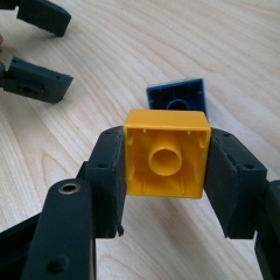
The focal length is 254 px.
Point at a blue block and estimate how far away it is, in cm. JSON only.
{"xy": [178, 96], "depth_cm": 14.5}
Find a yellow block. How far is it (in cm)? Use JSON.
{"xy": [166, 153], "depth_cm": 10.2}
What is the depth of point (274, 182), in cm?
7.4
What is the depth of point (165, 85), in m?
0.139
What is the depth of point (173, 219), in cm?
13.1
